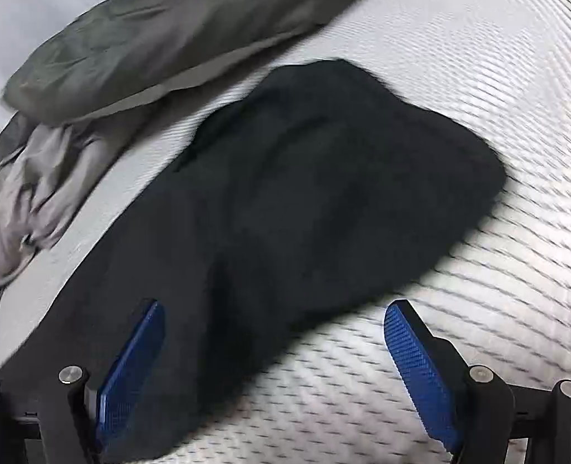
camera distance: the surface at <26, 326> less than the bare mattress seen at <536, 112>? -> no
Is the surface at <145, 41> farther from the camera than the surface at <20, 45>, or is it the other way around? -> the surface at <20, 45>
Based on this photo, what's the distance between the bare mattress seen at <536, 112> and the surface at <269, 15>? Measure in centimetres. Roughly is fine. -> 40 cm
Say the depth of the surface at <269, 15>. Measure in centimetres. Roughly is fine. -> 43 cm
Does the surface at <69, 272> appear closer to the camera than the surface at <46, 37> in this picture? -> yes
